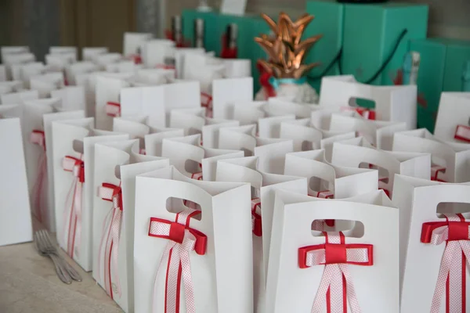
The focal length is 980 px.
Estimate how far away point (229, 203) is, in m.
1.14
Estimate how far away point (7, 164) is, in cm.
139.1
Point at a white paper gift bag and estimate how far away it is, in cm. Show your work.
Pixel: (75, 185)
Edge pixels: (75, 260), (77, 119)
Size in the image = √((77 − 75)² + (260 − 119)²) = 141 px
True size ≈ 19.6 cm
Depth = focal length × true size ÷ size in the image = 980 × 19.6 ÷ 141 = 136.2 cm
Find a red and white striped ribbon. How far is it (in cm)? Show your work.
Pixel: (110, 238)
Edge pixels: (111, 184), (111, 298)
Size in the image = 298 − 184 = 114 px
True size ≈ 14.8 cm
Depth = focal length × true size ÷ size in the image = 980 × 14.8 ÷ 114 = 127.2 cm
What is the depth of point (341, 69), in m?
1.94
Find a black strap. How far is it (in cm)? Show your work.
Pixel: (377, 72)
Edge pixels: (307, 78), (407, 32)
Size in the image = √((407 − 307)² + (78 − 32)²) = 110 px
True size ≈ 21.7 cm
Depth = focal length × true size ÷ size in the image = 980 × 21.7 ÷ 110 = 193.3 cm
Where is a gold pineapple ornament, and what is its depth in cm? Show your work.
Pixel: (287, 59)
Edge pixels: (285, 13), (287, 96)
Size in the image = √((287 − 285)² + (96 − 13)²) = 83 px
True size ≈ 15.2 cm
Depth = focal length × true size ÷ size in the image = 980 × 15.2 ÷ 83 = 179.5 cm
